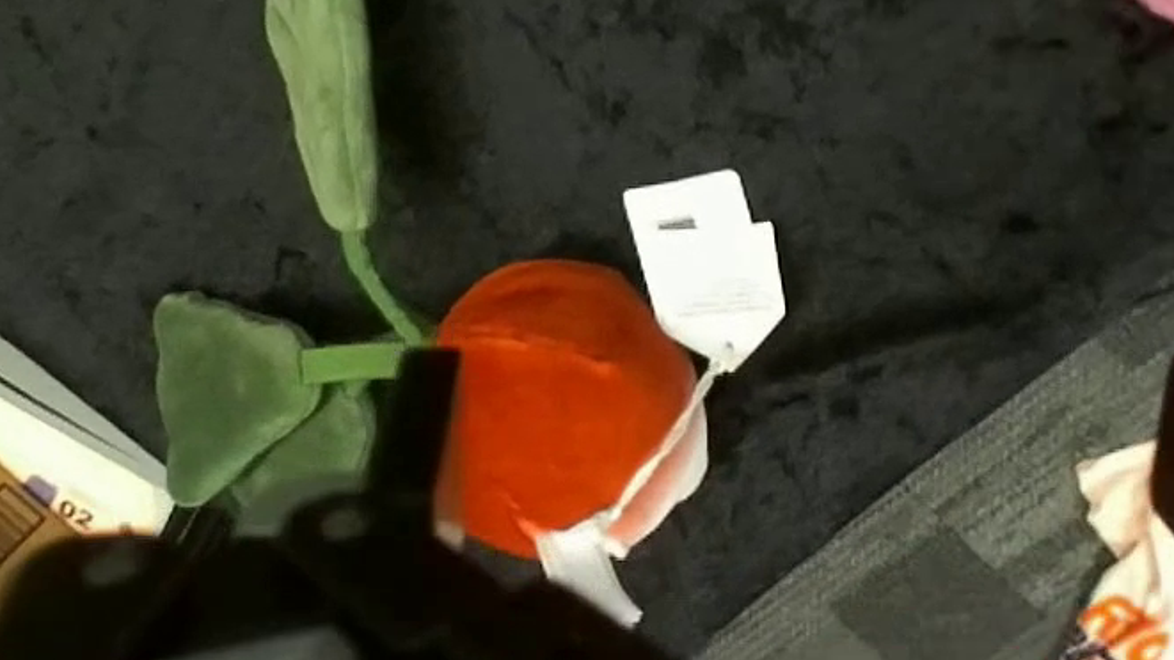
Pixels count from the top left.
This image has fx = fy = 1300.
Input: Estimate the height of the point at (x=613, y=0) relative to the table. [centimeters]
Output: 0.0
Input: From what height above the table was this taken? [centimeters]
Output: 34.3
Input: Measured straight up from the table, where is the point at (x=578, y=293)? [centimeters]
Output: 3.7
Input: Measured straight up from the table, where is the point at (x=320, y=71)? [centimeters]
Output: 5.1
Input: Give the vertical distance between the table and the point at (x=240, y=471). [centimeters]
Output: 4.0
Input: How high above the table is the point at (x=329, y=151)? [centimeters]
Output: 5.4
